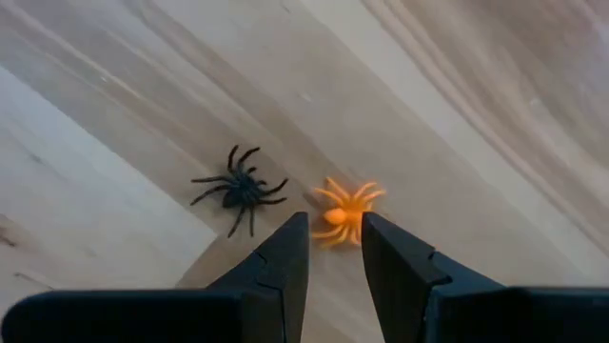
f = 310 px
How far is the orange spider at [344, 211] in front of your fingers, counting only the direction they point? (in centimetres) About 1.3 centimetres, forward only.
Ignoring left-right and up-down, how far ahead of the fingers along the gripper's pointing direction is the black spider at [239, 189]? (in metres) Still 0.013 metres.
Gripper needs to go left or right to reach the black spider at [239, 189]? Going by the photo, left.
